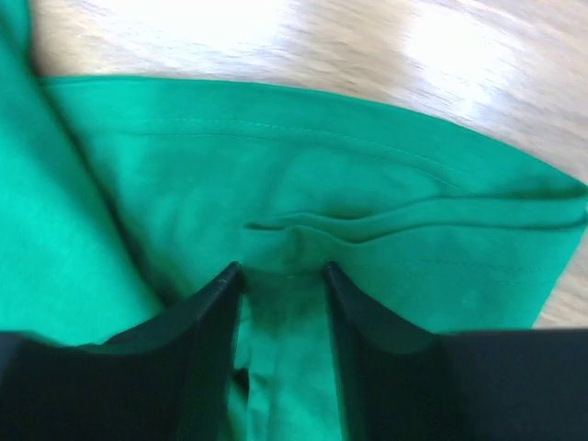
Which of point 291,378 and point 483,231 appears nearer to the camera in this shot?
point 483,231

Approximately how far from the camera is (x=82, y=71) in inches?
5.43

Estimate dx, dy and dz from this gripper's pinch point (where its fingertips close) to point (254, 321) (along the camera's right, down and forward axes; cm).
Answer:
(-1.2, 2.3, 0.5)

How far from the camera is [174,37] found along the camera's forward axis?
5.05 inches

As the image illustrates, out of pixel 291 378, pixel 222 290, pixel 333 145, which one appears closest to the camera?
pixel 222 290

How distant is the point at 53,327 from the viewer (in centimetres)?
14.8

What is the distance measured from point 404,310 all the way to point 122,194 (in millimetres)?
124

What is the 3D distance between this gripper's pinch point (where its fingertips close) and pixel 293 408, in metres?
0.067

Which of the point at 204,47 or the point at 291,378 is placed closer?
the point at 204,47

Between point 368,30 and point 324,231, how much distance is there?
7.1 centimetres

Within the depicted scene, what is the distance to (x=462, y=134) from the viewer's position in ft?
0.405

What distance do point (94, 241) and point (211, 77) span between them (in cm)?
7.6

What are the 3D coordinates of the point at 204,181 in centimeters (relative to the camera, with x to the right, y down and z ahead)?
(-3.6, -1.6, 14.2)

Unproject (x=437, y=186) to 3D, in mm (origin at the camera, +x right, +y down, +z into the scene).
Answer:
(51, -13, 130)

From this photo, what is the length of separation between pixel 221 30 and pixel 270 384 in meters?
0.146

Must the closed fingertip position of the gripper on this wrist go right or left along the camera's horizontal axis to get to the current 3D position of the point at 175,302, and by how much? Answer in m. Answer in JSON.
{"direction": "left", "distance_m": 0.047}

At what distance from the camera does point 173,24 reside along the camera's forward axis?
0.127 m

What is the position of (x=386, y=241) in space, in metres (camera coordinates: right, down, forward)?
(0.034, 0.007, 0.138)

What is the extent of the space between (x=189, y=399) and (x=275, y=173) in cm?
8.4

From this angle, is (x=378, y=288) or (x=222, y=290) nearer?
(x=222, y=290)

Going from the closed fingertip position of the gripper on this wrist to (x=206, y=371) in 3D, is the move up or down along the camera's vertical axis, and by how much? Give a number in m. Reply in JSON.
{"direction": "down", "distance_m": 0.018}

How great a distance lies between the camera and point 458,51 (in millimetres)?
116

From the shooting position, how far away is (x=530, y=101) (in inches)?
4.66

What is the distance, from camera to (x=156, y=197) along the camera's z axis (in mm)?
145

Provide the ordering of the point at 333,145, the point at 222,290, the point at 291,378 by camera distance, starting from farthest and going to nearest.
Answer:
the point at 291,378 > the point at 333,145 > the point at 222,290

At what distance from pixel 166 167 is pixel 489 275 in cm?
13.2

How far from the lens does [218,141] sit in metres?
0.137
